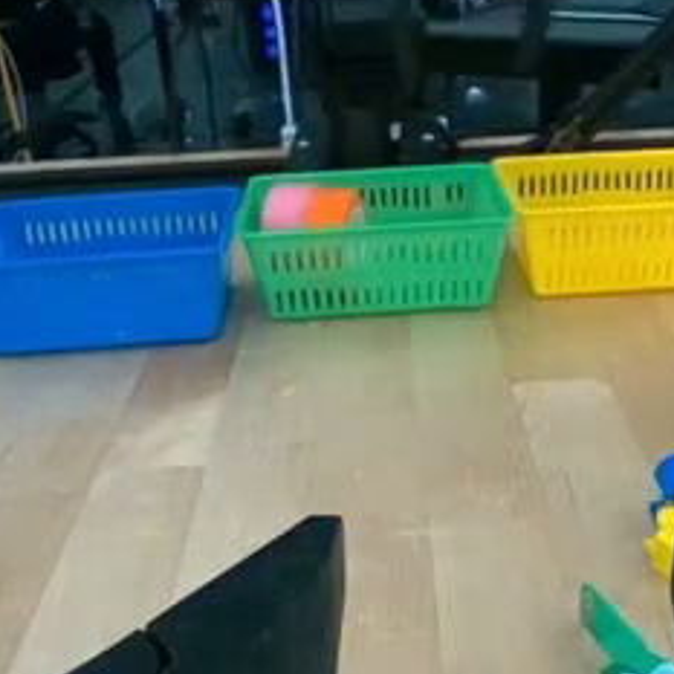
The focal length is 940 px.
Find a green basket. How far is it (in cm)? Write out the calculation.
Location: (406, 264)
Opposite edges: (246, 249), (506, 234)
Apparent span = sqrt((506 - 246)^2 + (249 - 234)^2) = 260 px
Real span ≈ 13.8 cm
Depth = focal length * real span / apparent span = 940 * 13.8 / 260 = 49.9 cm
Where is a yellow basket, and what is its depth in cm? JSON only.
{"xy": [646, 221], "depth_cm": 51.7}
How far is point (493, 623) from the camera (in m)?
0.312
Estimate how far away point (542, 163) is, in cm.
59.9
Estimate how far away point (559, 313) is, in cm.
52.9
